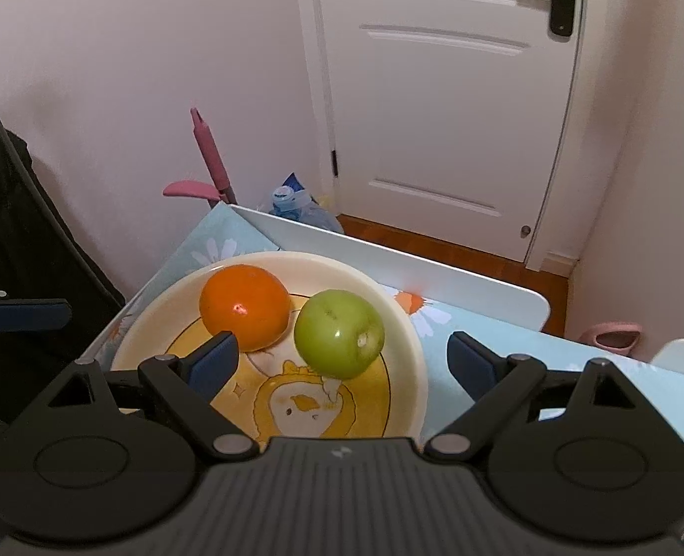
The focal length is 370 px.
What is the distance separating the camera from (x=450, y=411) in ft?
0.708

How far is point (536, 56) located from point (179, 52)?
34.73 inches

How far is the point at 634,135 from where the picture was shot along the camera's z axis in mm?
690

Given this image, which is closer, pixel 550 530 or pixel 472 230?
pixel 550 530

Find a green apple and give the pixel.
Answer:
(339, 333)

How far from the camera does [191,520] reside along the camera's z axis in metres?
0.040

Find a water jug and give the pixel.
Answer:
(300, 207)

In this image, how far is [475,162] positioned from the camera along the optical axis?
1073mm

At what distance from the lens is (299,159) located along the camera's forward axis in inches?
48.94

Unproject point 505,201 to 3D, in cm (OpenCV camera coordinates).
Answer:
(54.2, -24.6, 112.4)

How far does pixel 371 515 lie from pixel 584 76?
3.496 ft

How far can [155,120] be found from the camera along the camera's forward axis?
0.668 m

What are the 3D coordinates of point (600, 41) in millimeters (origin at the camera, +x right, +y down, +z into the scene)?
(655, -577, 612)

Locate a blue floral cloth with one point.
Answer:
[663,397]

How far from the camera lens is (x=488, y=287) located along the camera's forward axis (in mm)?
238

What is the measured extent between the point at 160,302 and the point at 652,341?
0.694 meters

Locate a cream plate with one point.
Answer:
(410,391)

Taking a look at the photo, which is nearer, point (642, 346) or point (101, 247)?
point (642, 346)

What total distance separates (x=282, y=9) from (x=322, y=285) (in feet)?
3.268

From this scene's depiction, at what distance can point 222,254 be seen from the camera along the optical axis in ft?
0.938

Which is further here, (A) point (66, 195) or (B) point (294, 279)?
(A) point (66, 195)
